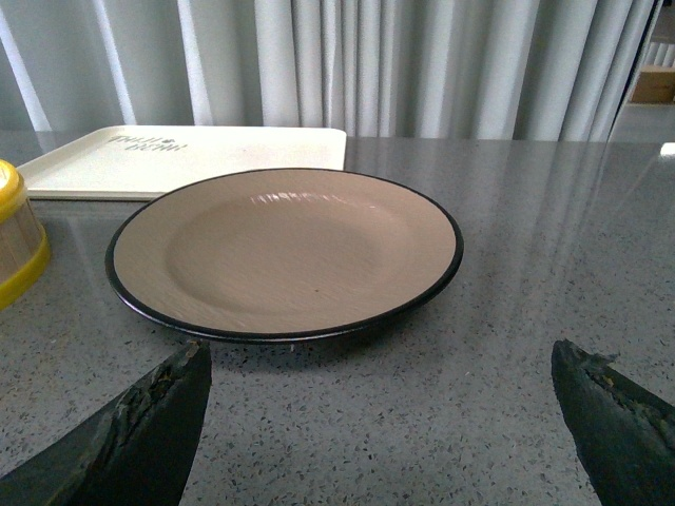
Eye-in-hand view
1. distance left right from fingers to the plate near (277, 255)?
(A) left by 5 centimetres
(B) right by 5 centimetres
A
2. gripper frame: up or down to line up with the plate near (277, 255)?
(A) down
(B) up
A
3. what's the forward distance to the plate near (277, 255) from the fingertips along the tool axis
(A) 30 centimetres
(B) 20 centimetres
B
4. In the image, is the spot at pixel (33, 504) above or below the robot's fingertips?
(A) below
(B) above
A
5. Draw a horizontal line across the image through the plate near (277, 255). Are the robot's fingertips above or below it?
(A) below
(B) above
A
